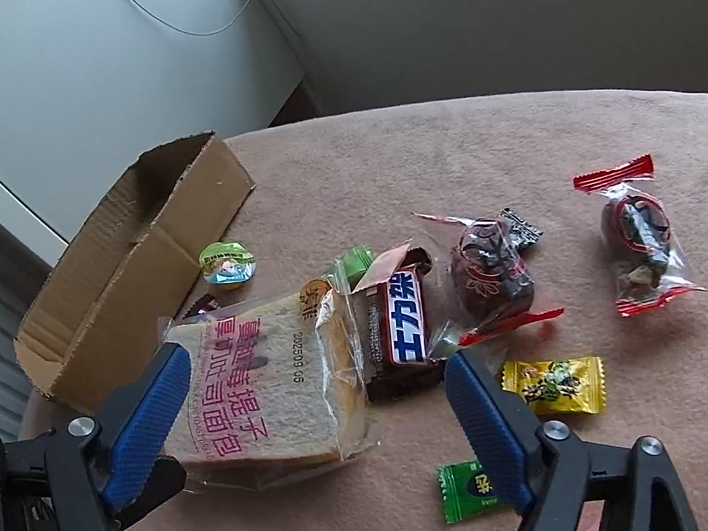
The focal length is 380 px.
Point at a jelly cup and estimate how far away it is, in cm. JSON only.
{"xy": [227, 263], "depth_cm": 26.2}
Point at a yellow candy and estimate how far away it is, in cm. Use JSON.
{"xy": [554, 384], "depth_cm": 12.4}
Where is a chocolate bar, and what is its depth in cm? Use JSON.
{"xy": [401, 332], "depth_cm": 16.6}
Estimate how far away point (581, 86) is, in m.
0.530
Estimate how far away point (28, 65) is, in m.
0.339
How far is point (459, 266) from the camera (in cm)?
15.8
